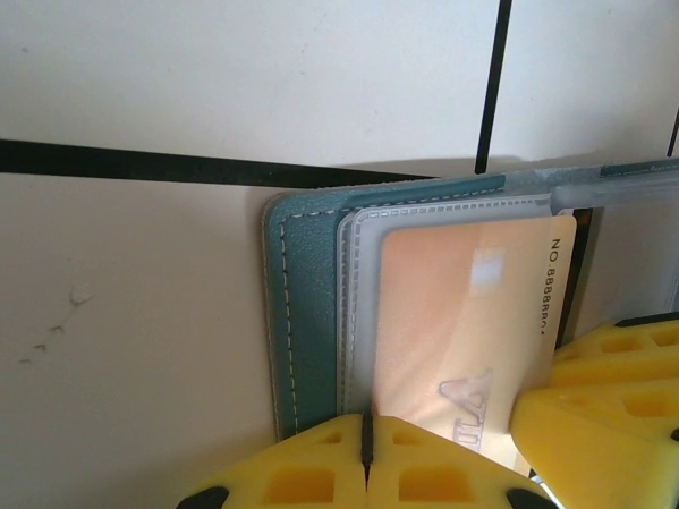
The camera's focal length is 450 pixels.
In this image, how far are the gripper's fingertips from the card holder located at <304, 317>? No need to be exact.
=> Approximately 0.03 metres.
